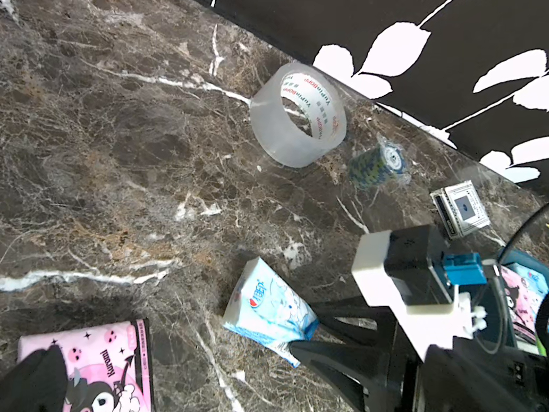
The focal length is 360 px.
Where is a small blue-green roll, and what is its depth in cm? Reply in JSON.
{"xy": [379, 165], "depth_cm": 40.0}
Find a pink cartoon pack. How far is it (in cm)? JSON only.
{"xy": [108, 378], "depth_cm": 20.7}
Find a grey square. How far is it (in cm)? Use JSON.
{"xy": [462, 211], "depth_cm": 50.0}
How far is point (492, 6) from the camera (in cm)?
42.5
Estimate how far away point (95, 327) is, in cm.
21.7
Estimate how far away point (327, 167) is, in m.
0.419
